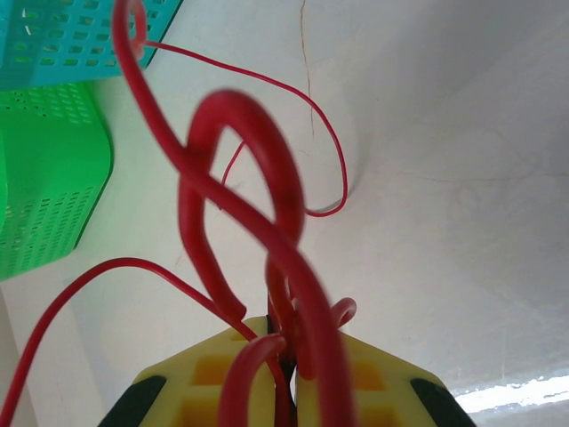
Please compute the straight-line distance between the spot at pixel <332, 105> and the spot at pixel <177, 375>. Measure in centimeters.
13.8

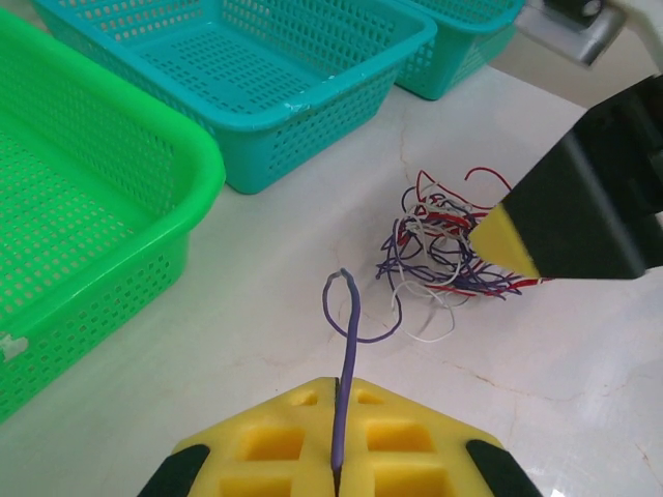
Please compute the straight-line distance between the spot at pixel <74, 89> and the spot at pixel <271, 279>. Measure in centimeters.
20.1

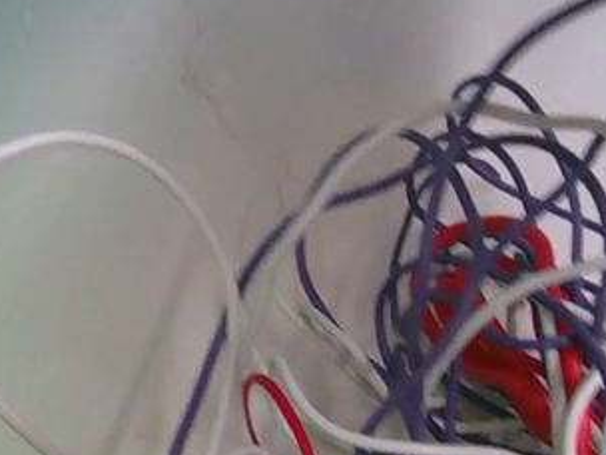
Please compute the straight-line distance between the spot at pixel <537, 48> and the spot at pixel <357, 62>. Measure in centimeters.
4.5

